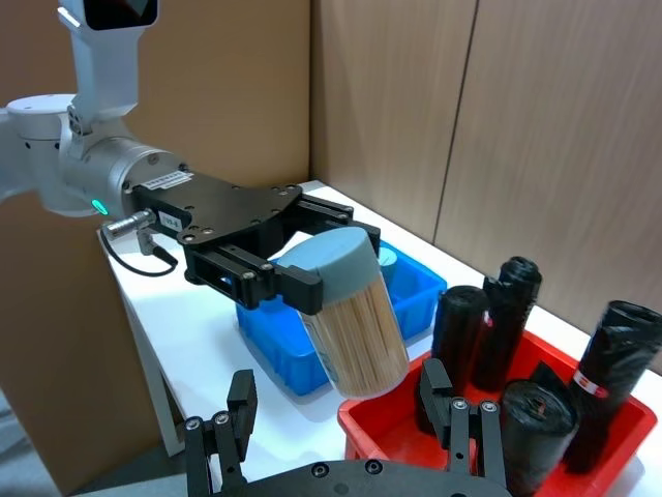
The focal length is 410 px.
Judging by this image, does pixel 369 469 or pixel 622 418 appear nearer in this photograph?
pixel 369 469

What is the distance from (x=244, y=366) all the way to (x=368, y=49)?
58.1 cm

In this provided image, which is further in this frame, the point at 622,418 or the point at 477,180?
the point at 477,180

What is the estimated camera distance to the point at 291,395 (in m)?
0.451

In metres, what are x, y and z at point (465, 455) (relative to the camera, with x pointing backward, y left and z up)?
(-0.121, -0.041, -0.062)

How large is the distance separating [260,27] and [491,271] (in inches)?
24.23

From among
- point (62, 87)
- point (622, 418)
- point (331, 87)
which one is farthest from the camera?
point (331, 87)

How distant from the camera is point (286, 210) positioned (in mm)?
238

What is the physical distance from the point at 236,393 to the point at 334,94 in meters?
0.790

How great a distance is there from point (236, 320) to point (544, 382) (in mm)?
388

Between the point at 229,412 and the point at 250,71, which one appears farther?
the point at 250,71

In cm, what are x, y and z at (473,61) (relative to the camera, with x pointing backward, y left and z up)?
(-58.2, -20.7, 27.0)

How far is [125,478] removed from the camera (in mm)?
988

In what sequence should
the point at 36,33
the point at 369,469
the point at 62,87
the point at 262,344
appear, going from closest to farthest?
the point at 369,469, the point at 262,344, the point at 36,33, the point at 62,87

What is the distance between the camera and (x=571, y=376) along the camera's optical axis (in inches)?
16.09

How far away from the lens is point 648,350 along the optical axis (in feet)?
1.072

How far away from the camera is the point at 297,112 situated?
0.900 metres

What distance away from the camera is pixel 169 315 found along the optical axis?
0.558 meters

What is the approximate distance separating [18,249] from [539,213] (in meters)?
0.814

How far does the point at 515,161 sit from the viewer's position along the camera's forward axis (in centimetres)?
57.4

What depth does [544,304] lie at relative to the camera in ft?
1.970

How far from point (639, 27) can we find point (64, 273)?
0.898 meters

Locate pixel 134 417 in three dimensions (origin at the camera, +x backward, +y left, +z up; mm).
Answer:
(-972, 467, -406)
